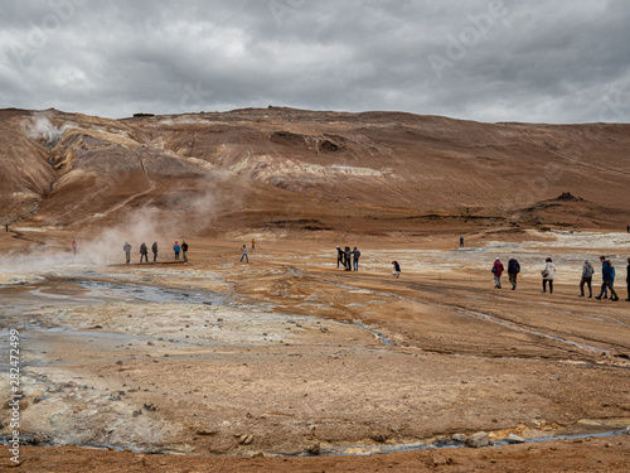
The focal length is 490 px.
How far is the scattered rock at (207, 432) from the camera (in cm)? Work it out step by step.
Opposite edges: (195, 432), (217, 432)
Real size ≈ 28.9 cm
Size in pixels = 217 − 195 = 22 px
Distance from the camera = focal length × real size / size in pixels = 490 × 28.9 / 22 = 643.7 cm
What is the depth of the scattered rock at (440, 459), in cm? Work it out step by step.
Opposite edges: (430, 464), (453, 460)
Real size ≈ 26.3 cm
Size in pixels = √((453 − 430)² + (464 − 460)²) = 23 px
Distance from the camera = focal length × real size / size in pixels = 490 × 26.3 / 23 = 560.3 cm
